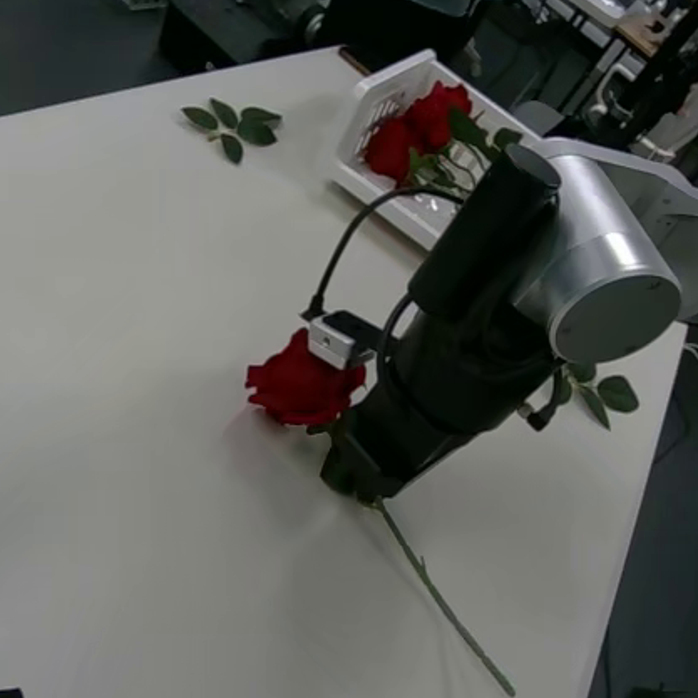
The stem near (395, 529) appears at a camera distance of 20.6in.
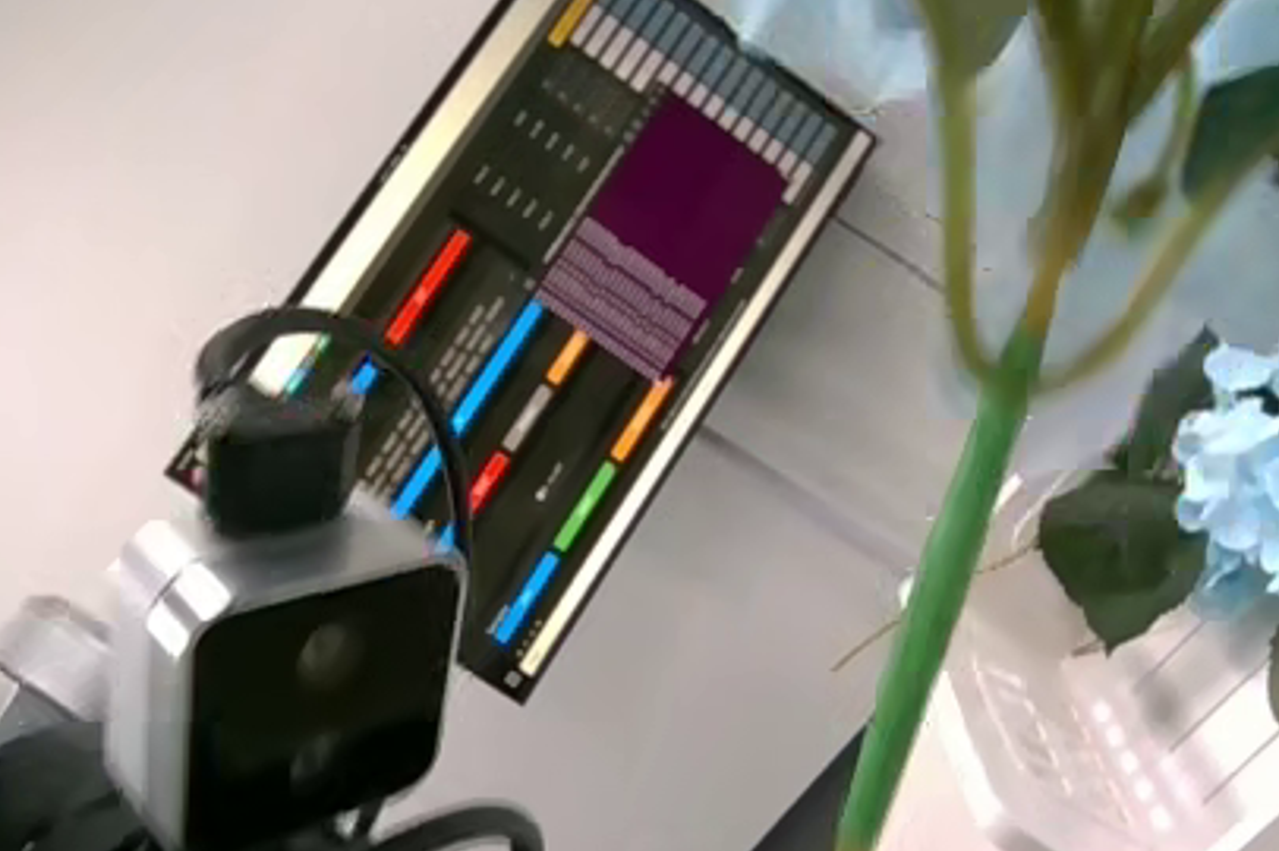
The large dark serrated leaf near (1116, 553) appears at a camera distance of 26.1in.
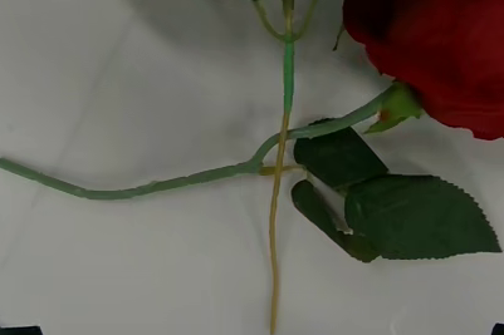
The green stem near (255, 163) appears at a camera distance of 9.7in.
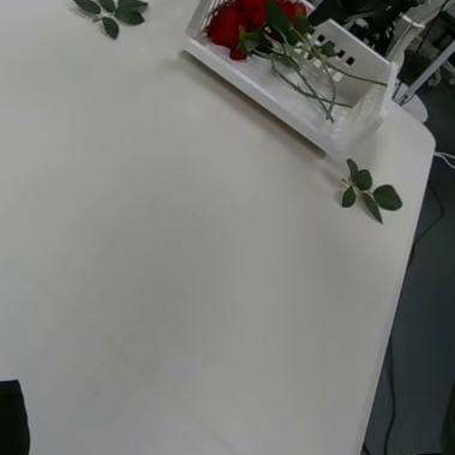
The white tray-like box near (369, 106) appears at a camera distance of 33.2in.
